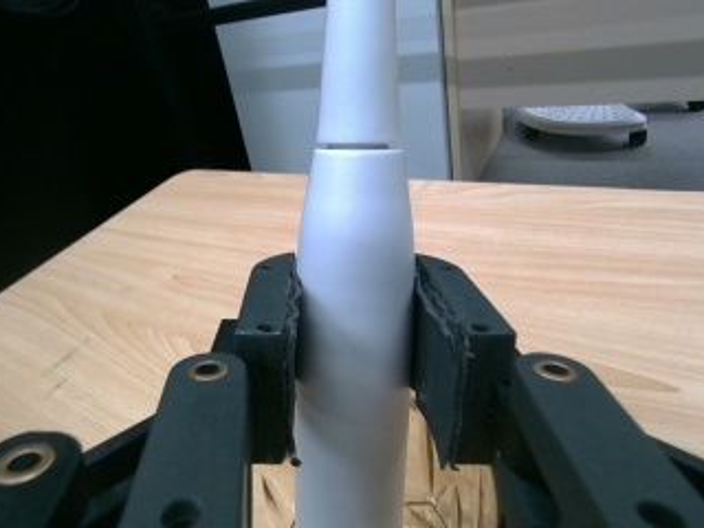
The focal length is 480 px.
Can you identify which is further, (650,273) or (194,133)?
(194,133)

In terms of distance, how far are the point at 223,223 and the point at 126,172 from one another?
117.2 cm

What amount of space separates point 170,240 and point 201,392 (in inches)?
15.50

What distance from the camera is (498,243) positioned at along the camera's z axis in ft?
1.113

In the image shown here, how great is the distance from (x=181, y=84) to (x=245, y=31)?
264 mm

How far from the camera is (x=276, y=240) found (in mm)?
394

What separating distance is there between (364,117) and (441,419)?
0.185ft

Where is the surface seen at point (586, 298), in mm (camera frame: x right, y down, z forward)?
(131, 19, 281)

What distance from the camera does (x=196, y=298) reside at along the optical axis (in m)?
0.344

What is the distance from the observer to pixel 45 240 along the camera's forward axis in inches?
48.43

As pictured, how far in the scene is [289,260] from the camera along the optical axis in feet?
0.346

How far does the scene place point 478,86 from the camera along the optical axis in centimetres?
127.6

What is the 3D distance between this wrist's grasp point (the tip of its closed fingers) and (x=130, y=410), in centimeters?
21.1

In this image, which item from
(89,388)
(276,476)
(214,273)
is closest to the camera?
(276,476)

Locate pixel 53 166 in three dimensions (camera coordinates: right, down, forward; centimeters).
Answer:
(-80.5, -26.5, 122.1)

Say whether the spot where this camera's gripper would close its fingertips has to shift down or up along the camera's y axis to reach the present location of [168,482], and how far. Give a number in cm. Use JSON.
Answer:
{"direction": "down", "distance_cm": 1.7}

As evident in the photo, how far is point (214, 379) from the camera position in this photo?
0.219ft

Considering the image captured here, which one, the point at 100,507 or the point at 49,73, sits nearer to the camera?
the point at 100,507

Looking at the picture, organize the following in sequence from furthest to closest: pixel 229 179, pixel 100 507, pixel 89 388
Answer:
pixel 229 179 > pixel 89 388 > pixel 100 507

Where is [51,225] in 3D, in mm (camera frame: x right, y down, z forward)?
(-824, -106, 1241)

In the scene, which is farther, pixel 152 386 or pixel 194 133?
pixel 194 133

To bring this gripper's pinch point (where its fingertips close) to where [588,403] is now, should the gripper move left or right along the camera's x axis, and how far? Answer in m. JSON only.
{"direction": "right", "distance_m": 0.032}

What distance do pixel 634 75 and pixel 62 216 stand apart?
1.475 meters

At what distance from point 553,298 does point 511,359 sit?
0.228m

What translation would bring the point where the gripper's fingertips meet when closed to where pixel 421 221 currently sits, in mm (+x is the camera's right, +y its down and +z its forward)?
(54, -40, 267)

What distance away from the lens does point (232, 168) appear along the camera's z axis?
1.673m

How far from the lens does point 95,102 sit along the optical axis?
1.300 m
